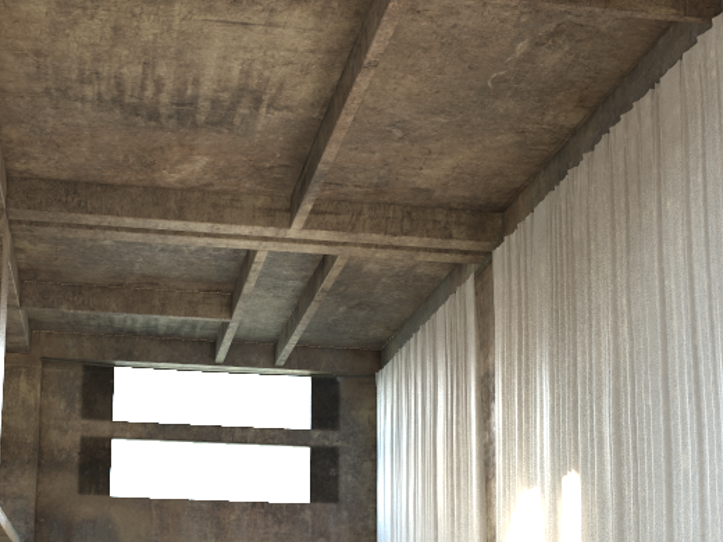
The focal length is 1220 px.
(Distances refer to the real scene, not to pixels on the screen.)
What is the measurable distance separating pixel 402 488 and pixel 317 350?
4.89m

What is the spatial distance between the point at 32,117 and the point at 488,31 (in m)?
6.52

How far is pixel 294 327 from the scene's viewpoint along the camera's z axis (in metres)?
26.2

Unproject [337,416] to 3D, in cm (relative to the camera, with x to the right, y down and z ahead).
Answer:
(-58, 346, 2923)

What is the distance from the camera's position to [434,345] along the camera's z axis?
24102mm

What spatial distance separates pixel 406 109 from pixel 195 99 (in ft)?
9.49

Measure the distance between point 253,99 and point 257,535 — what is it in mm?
13719

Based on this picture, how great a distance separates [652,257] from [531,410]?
14.1 ft

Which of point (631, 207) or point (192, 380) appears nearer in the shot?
point (631, 207)

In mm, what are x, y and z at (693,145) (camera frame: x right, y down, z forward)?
(3655, -1344, 14195)

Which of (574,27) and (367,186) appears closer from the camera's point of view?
(574,27)

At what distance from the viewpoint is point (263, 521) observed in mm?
28061

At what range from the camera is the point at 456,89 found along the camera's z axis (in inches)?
667

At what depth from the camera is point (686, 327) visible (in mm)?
13751

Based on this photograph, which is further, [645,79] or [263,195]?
[263,195]

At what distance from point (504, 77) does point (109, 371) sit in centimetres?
1490

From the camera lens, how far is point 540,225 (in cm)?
1879

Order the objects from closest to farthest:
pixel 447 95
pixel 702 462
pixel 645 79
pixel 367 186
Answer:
pixel 702 462, pixel 645 79, pixel 447 95, pixel 367 186

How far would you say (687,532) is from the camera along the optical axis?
520 inches

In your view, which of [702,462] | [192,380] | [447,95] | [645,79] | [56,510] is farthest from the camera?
[192,380]

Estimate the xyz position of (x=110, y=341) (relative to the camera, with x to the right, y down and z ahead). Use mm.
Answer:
(-5838, 1607, 28313)

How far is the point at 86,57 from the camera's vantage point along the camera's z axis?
16.0m

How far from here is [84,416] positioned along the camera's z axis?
2795 cm
